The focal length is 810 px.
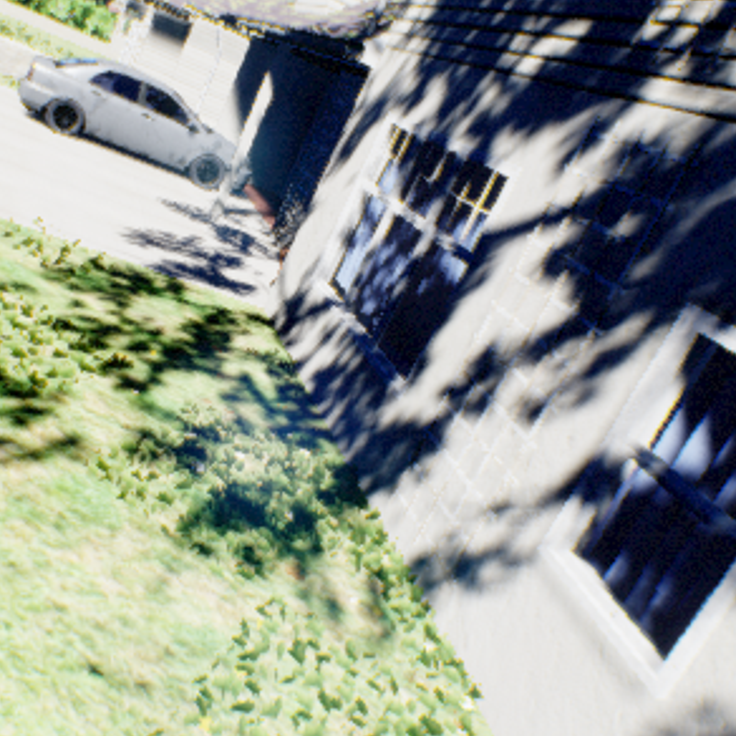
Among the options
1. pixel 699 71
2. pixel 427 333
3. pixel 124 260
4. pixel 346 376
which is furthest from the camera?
pixel 124 260

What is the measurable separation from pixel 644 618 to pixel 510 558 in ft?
2.65

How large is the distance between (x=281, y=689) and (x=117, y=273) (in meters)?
5.84

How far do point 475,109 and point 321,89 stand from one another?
12.9 m

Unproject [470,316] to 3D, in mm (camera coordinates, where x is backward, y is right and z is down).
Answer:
(-6224, 727, -415)

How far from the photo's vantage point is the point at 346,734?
4.28 metres

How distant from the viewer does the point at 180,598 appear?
4.52 metres

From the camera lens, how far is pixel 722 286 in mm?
4372

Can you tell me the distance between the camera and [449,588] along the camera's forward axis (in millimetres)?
5566

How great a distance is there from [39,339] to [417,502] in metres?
3.26

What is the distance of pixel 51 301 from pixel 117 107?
8728 millimetres

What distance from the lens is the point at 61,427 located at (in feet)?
17.9

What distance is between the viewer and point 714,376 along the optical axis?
15.3ft

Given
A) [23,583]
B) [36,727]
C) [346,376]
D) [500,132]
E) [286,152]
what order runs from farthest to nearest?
1. [286,152]
2. [346,376]
3. [500,132]
4. [23,583]
5. [36,727]

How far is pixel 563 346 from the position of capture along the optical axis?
17.3ft

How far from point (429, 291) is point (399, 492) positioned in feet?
6.47

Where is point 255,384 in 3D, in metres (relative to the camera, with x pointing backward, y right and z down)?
(-7.86, -1.12, 0.14)

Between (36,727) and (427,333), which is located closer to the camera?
(36,727)

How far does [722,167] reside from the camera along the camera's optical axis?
15.0ft

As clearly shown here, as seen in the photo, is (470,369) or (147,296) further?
(147,296)

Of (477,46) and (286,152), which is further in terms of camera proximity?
(286,152)

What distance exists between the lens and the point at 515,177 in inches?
243

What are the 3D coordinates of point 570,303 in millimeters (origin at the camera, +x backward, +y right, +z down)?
(-5305, 1234, -431)
